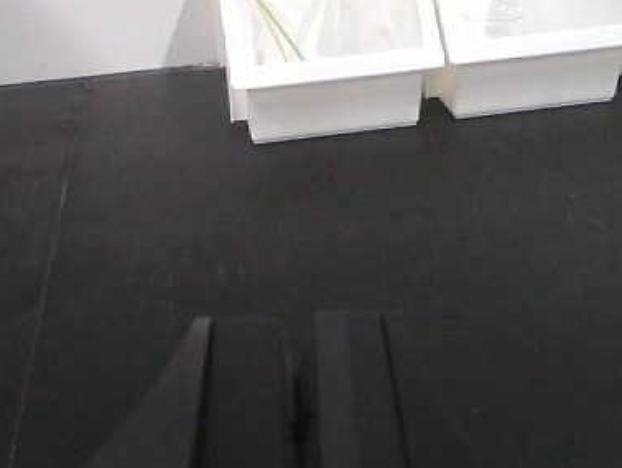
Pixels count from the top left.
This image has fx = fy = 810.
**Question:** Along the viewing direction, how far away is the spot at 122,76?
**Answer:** Roughly 760mm.

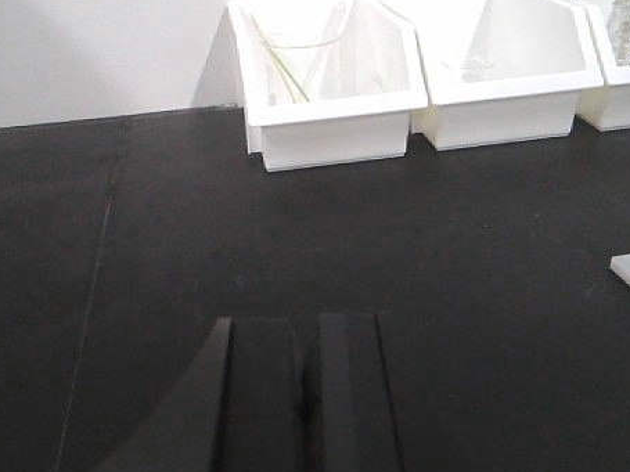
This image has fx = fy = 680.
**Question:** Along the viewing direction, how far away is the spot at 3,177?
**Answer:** Roughly 628mm.

